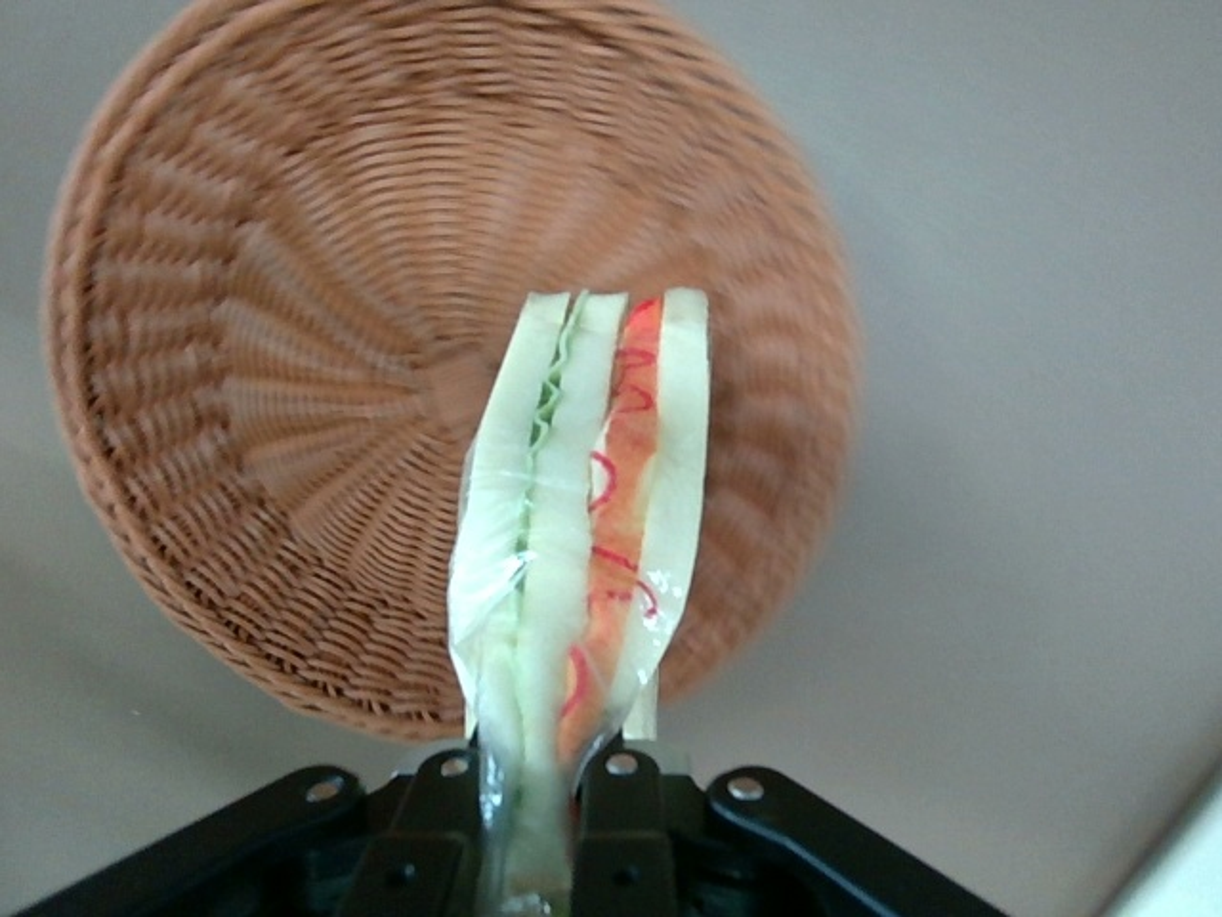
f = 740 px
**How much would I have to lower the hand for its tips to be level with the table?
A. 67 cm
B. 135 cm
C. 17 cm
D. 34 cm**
C

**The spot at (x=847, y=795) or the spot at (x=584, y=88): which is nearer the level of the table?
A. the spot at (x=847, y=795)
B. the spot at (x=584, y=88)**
A

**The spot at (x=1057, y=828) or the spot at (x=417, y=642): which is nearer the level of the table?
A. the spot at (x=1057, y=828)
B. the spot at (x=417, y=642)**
A

